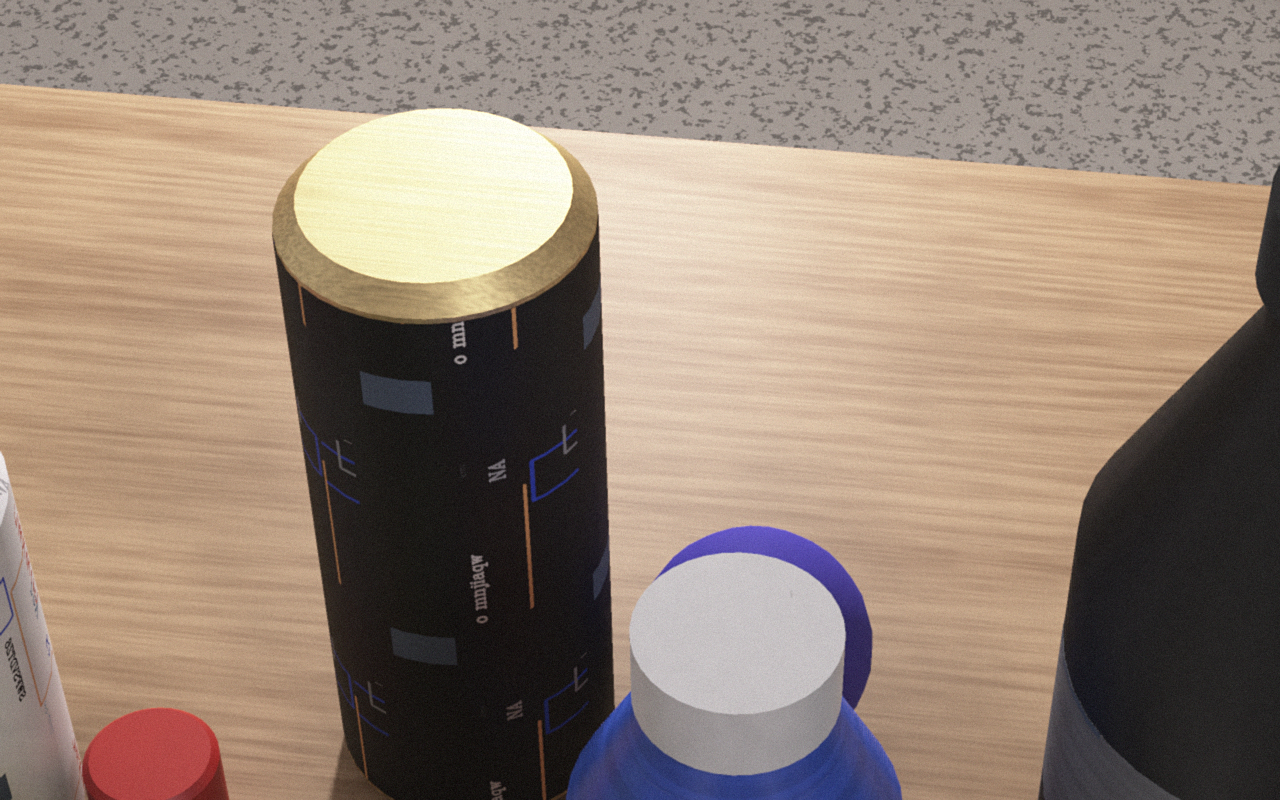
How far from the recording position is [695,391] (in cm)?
58.0

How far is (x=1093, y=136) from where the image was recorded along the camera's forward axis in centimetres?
184.3

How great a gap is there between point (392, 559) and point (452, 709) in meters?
0.038

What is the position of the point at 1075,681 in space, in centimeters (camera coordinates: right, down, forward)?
(6.0, 3.9, 35.7)

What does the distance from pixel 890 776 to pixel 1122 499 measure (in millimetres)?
65

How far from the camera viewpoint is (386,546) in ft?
1.443

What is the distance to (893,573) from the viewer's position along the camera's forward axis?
0.538m

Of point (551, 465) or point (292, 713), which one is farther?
point (292, 713)

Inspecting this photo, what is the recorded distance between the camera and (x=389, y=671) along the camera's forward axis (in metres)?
0.463

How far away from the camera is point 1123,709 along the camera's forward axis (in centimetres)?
34.4

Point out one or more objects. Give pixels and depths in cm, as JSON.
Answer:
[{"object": "can", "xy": [454, 447], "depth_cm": 42.1}]

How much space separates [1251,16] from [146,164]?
1.447 m

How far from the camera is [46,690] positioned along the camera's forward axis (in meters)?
0.462

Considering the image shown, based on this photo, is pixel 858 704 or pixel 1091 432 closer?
pixel 858 704

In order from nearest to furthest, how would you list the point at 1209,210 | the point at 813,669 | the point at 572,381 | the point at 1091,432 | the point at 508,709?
the point at 813,669 → the point at 572,381 → the point at 508,709 → the point at 1091,432 → the point at 1209,210

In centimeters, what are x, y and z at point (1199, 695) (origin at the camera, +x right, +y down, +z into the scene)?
(7.1, 3.8, 33.1)

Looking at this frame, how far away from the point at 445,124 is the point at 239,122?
235mm

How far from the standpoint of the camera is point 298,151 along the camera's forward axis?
646 mm
